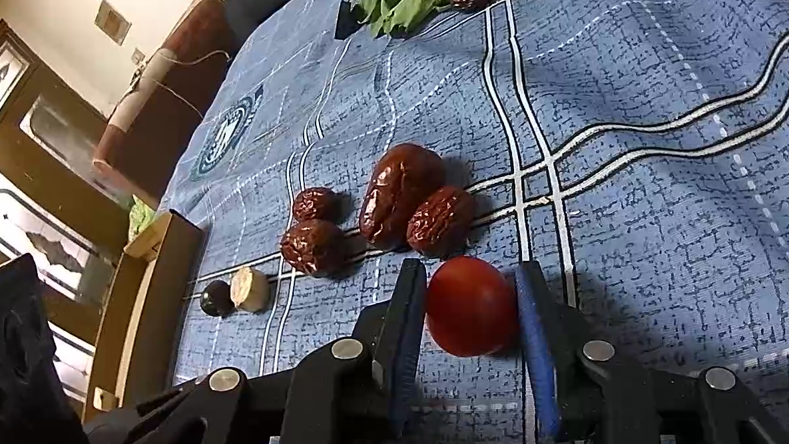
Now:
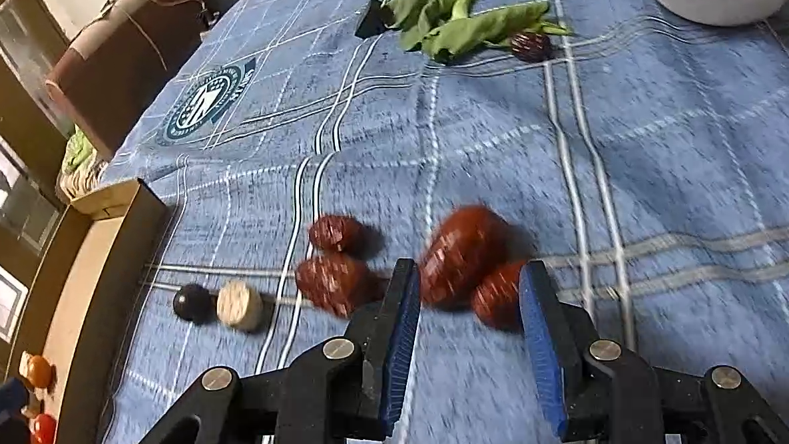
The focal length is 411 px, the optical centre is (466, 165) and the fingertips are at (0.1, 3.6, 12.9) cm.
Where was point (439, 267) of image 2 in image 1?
[375, 207]
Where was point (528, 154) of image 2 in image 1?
[462, 90]
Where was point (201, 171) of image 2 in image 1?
[220, 189]
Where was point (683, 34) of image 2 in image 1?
out of view
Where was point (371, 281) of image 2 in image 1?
[341, 238]
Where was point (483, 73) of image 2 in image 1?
[435, 35]
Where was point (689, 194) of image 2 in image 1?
[622, 85]
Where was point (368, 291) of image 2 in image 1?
[332, 245]
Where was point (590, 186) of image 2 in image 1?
[514, 102]
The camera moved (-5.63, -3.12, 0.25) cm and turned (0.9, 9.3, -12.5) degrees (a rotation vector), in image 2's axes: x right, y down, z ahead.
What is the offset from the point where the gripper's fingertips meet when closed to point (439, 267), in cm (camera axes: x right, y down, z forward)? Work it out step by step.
Match in image 1: (375, 207)
Lens distortion: small
Corrected for the turn = (375, 207) rotated by (-0.9, -9.3, 12.5) degrees = (294, 187)
Parallax in x = 294 - 439 = -145 px
Pixels from centre = 294 - 466 = -172 px
Depth = (focal length * move right - pixels from centre * move ahead) / parallax = (411 * (-5.63) - (-172) * 0.25) / (-145) = (-2313.93 - (-43)) / (-145) = -2270.93 / (-145) = 15.7 cm
Right of the camera = (x - centre x) * depth / focal length = (439 - 466) * 15.7 / 411 = -1.0 cm
Down from the camera = (y - centre y) * depth / focal length = (267 - 165) * 15.7 / 411 = 3.9 cm
Offset = (right, down, depth) - fingertips = (-1.0, 3.9, 15.7) - (0.1, 3.6, 12.9) = (-1.1, 0.3, 2.8) cm
Between the fingers? no
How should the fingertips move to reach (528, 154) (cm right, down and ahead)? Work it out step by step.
Match in image 1: (462, 90)
Lens distortion: small
Corrected for the turn = (462, 90) rotated by (-0.9, -9.3, 12.5) degrees = (411, 89)
Parallax in x = 411 - 528 = -117 px
Pixels from centre = 411 - 466 = -55 px
Depth = (focal length * move right - pixels from centre * move ahead) / parallax = (411 * (-5.63) - (-55) * 0.25) / (-117) = (-2313.93 - (-13.75)) / (-117) = -2300.18 / (-117) = 19.7 cm
Right of the camera = (x - centre x) * depth / focal length = (528 - 466) * 19.7 / 411 = 3.0 cm
Down from the camera = (y - centre y) * depth / focal length = (154 - 165) * 19.7 / 411 = -0.5 cm
Offset = (right, down, depth) - fingertips = (3.0, -0.5, 19.7) - (0.1, 3.6, 12.9) = (2.9, -4.1, 6.8) cm
Between the fingers? no
